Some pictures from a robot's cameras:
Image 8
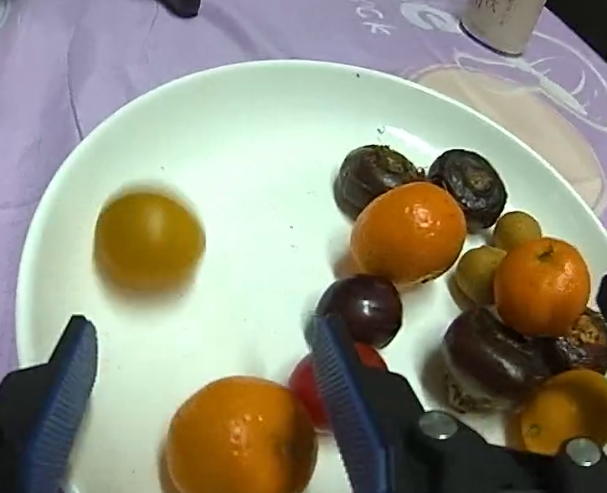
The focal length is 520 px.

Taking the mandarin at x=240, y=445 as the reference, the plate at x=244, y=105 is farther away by 0.113 metres.
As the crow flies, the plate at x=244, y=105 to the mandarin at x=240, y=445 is 0.160 metres.
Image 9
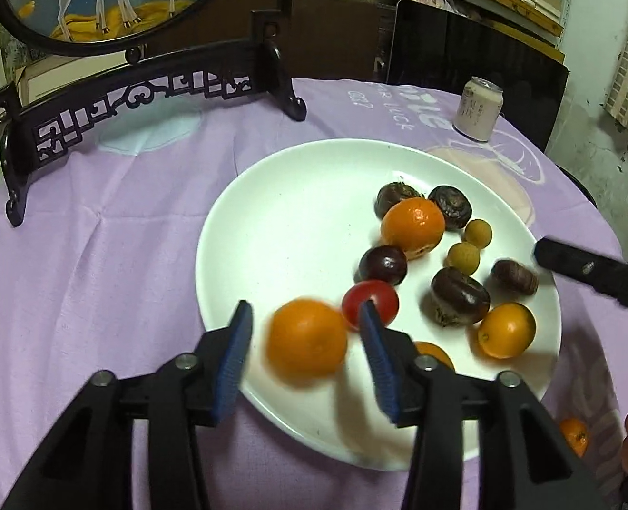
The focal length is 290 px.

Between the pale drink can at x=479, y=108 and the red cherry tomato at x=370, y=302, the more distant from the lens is the pale drink can.
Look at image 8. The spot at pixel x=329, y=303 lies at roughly 0.170 metres from the camera.
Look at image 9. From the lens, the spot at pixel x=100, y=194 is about 0.226 metres away.
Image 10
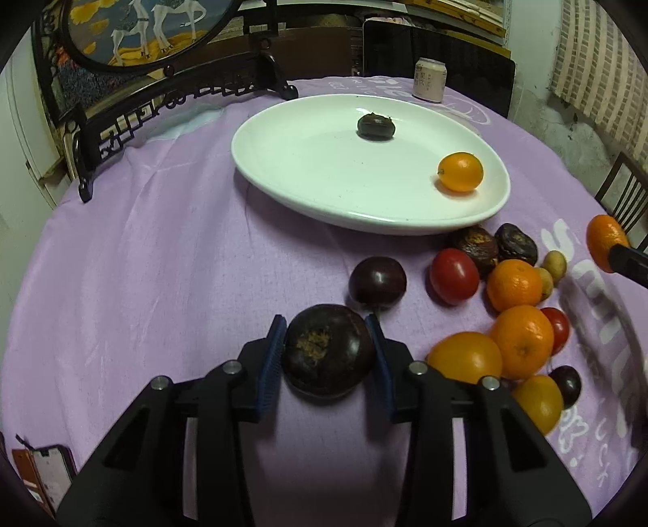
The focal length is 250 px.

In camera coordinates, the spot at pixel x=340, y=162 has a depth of 0.213 metres.
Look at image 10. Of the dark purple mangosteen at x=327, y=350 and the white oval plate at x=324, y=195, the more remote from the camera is the white oval plate.
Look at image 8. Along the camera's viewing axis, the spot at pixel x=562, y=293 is 0.174 metres out.
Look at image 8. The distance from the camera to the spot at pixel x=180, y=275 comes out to 0.163 metres.
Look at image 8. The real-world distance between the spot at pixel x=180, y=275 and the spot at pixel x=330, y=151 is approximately 0.114 metres.
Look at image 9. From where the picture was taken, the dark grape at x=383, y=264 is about 0.171 metres away.
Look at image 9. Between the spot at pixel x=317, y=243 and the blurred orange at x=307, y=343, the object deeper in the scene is the spot at pixel x=317, y=243.
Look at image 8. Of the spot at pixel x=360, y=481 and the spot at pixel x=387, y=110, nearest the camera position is the spot at pixel x=360, y=481.
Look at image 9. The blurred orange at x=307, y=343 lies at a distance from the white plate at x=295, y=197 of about 0.132 metres.
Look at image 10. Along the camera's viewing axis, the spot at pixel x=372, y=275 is 0.121 metres out.
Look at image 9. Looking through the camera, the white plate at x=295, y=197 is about 0.224 metres away.
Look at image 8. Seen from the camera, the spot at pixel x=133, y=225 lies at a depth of 0.152 metres.
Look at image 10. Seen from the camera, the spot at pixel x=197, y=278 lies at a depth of 0.144 metres.
